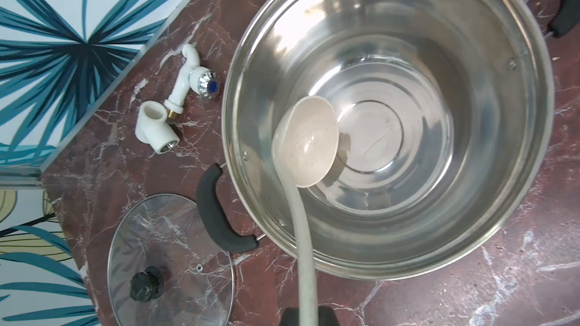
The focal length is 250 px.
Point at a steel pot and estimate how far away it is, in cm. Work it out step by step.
Location: (491, 81)
Opposite edges: (221, 117), (552, 117)
Size in pixels = 552 - 221 = 331 px
Actual size ≈ 25.7 cm
Distance = focal length * actual size / size in pixels = 250 * 25.7 / 331 = 19.4 cm
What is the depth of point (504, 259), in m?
0.27
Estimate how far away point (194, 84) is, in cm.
35.2
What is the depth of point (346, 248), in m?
0.23
